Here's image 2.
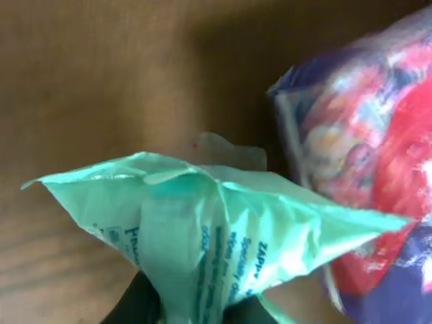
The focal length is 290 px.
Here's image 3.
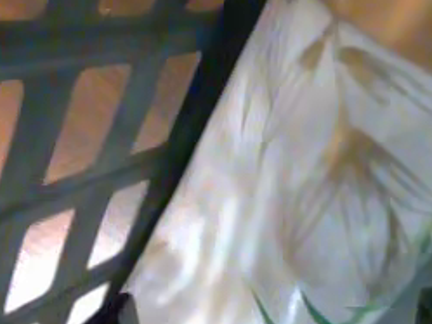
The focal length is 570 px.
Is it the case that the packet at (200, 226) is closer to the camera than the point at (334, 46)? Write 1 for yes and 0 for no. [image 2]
1
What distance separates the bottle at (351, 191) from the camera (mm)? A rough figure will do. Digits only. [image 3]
88
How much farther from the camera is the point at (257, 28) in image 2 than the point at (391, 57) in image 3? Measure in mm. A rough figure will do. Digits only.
68
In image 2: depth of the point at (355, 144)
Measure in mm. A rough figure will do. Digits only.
105
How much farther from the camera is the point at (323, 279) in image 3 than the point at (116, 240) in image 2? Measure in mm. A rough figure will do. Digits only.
22
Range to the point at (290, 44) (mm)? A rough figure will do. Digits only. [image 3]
86
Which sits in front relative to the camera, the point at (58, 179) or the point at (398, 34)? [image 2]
point at (58, 179)
